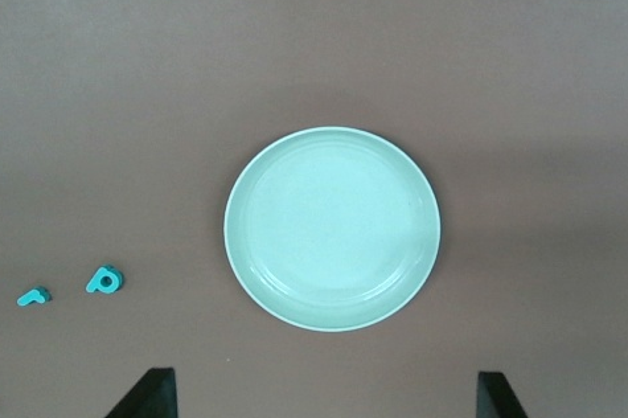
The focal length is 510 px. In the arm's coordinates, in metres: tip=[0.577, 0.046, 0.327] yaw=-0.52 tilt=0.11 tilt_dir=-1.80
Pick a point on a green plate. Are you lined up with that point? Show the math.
Green plate: at (332, 228)
Going straight down, the gripper lands at: (339, 181)
Offset right in the image ≈ -0.007 m
Offset up in the image ≈ -0.046 m
Image right, in the arm's axes = (cos(yaw), sin(yaw)) = (cos(-0.52), sin(-0.52)) = (0.868, -0.497)
Image up, in the arm's axes = (-sin(yaw), cos(yaw)) = (0.497, 0.868)
Move = offset right · image right + offset up · image up = -0.007 · (0.868, -0.497) + (-0.046) · (0.497, 0.868) = (-0.029, -0.036) m
Goal = tip + move = (0.577, 0.046) + (-0.029, -0.036) = (0.548, 0.010) m
Distance to move = √((-0.029)² + (-0.036)²) = 0.046 m
Lined up (within 0.02 m)? 0.046 ≥ 0.02, so no
